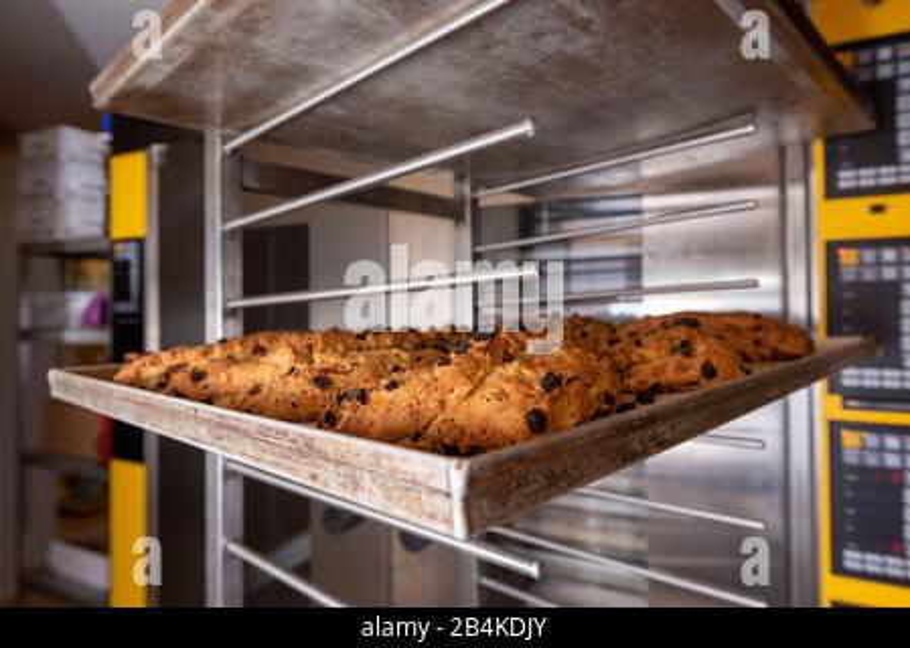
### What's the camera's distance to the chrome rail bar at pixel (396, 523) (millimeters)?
About 715 mm

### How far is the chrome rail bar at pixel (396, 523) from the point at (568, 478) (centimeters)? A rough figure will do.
About 24 cm

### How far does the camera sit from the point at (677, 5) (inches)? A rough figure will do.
About 30 in

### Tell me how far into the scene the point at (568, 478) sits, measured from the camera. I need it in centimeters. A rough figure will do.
About 55 cm

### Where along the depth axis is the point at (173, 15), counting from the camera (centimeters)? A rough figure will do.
About 77 cm

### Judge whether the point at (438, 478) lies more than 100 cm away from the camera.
No

